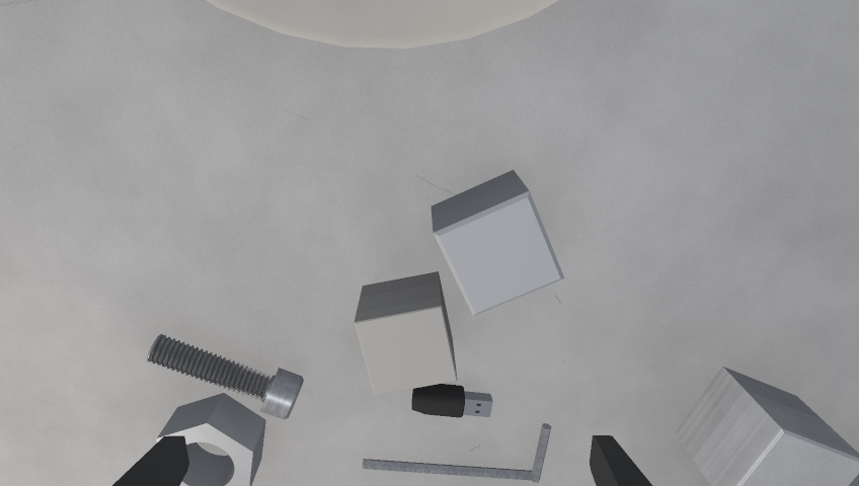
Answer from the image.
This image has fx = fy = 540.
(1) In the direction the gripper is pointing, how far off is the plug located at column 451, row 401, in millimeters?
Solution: approx. 81 mm
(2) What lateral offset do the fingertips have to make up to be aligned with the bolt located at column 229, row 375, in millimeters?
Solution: 71 mm to the left
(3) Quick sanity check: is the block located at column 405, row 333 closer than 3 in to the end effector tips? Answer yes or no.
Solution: yes
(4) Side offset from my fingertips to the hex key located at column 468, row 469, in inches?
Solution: 1.1 in to the right
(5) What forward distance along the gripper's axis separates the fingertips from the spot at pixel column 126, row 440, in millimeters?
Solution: approx. 91 mm
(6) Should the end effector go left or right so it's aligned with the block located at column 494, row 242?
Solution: right
